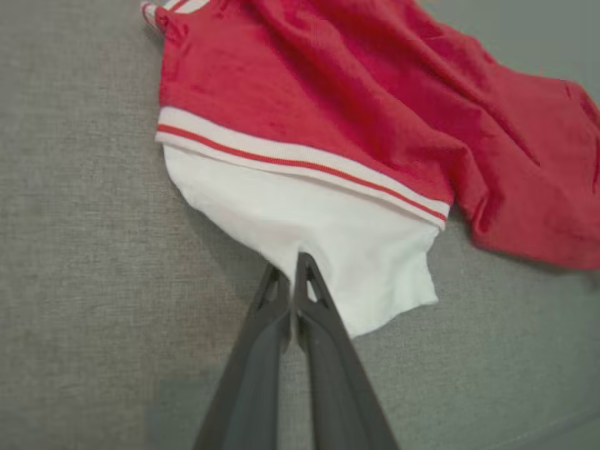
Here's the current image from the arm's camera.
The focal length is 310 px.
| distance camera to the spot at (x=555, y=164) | 234 mm |
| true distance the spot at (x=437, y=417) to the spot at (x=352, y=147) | 151 mm |
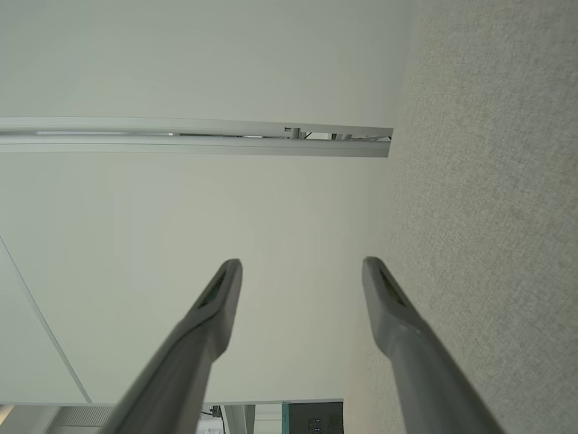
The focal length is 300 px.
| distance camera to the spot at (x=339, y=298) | 829 mm |
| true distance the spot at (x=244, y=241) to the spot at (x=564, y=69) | 689 mm |
